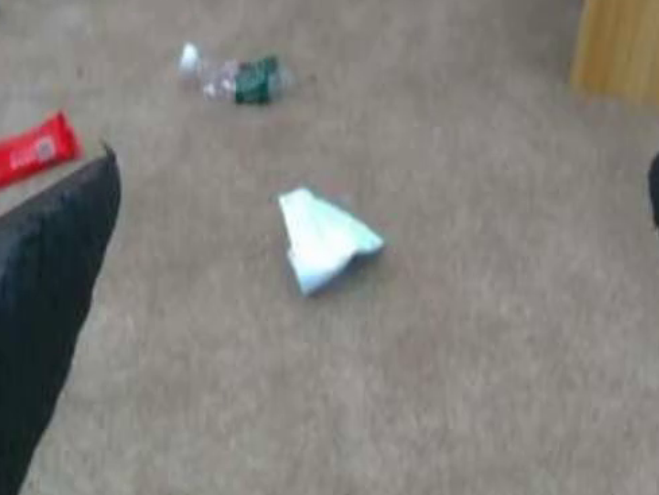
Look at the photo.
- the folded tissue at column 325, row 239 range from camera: 70.2 cm
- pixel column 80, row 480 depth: 57.4 cm
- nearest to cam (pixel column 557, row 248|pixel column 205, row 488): pixel column 205, row 488
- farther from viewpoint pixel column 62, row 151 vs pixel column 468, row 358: pixel column 62, row 151
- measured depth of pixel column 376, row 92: 95.8 cm
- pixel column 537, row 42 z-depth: 105.7 cm
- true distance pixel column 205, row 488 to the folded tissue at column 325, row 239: 23.2 cm
